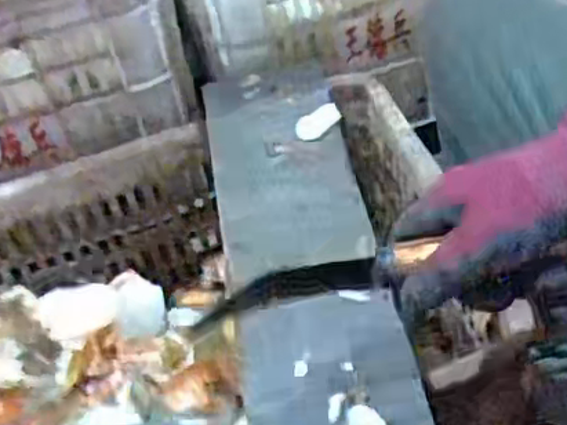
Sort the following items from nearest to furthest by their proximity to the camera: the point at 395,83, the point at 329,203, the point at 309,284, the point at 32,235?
the point at 309,284
the point at 329,203
the point at 32,235
the point at 395,83

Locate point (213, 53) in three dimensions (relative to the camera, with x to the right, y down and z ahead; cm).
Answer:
(-6.5, -15.1, 77.7)

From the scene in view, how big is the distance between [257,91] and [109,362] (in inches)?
10.20

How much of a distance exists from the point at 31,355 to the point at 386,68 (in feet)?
1.44

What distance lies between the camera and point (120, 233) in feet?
2.65

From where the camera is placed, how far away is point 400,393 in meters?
0.51

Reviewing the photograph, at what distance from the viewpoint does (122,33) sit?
0.72 metres

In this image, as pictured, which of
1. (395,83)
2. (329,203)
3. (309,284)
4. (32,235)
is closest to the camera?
(309,284)

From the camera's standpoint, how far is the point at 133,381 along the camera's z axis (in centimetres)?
66.7

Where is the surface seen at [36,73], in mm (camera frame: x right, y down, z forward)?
(-209, -119, 724)

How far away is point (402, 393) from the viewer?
507 millimetres

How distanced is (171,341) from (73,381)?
0.287ft

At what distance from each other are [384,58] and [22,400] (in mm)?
467

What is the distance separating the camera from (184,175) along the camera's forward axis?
770 mm

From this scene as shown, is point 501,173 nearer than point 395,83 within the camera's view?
Yes

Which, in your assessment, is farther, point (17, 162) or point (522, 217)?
point (17, 162)

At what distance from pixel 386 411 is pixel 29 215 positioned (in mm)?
409

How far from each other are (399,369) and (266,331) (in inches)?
3.60

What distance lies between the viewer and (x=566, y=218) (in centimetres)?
39.7

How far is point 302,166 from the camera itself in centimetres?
65.8

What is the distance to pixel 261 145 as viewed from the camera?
2.195ft

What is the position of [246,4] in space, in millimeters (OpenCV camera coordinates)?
(-33, -191, 750)

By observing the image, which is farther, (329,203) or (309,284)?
(329,203)
